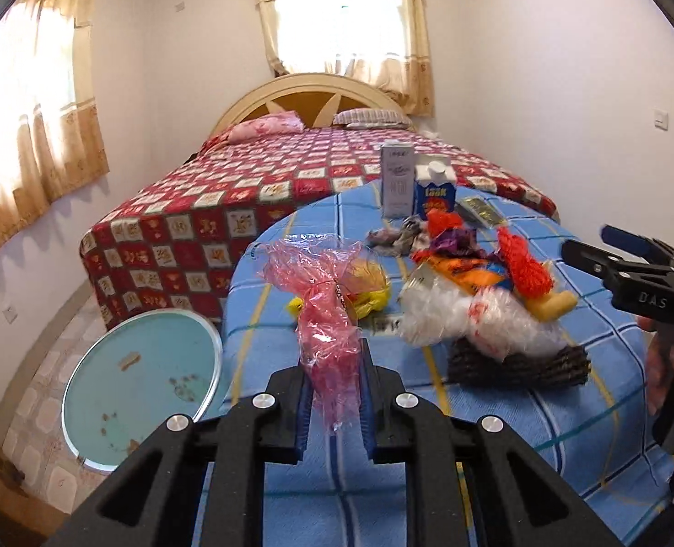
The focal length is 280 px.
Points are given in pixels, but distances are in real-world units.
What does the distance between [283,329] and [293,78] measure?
2.583 metres

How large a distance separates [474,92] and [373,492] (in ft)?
9.903

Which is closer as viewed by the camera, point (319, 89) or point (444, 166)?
point (444, 166)

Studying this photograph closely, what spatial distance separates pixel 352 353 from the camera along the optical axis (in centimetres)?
10.2

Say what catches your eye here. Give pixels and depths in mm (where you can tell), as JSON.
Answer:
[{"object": "white plastic bag", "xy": [465, 316], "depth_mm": 183}, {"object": "crumpled pink plastic bag", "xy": [327, 316], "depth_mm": 116}, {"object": "yellow wrapper", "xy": [370, 297]}, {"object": "red quilt", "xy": [288, 183], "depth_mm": 718}, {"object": "round light-blue bin", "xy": [141, 380], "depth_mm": 311}, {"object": "blue checked tablecloth", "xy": [510, 410], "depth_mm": 160}]

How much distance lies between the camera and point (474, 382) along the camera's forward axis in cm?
18.7

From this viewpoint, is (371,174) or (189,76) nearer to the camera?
(371,174)

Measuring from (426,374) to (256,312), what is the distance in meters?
0.171

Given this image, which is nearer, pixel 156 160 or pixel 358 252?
pixel 358 252

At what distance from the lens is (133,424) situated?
281 mm

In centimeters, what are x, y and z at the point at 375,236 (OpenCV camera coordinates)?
(5.1, -4.9, 37.1)

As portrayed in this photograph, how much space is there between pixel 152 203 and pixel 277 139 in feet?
4.079

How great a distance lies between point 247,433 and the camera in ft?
0.198

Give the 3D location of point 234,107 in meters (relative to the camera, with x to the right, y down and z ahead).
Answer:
(-0.937, -1.546, 2.158)

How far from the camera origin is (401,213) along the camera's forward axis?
478 mm

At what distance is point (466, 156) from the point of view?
1041 millimetres

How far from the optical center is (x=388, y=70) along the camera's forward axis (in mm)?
2055

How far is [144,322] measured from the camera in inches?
11.82
